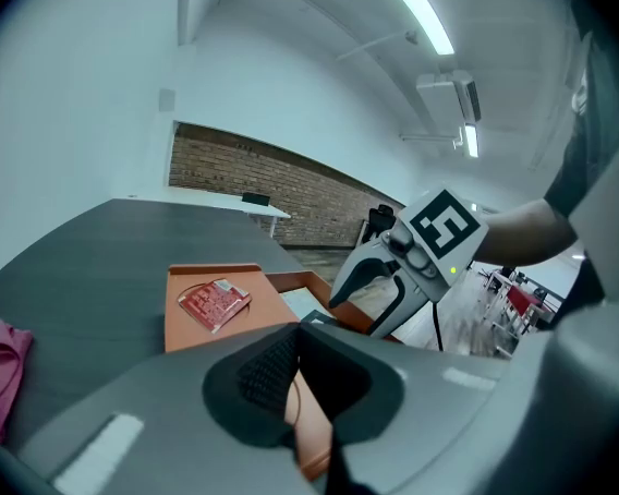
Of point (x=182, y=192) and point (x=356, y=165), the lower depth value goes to point (x=182, y=192).
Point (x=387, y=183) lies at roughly 2.93 m from the camera.
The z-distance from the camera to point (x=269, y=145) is 1.64 m.
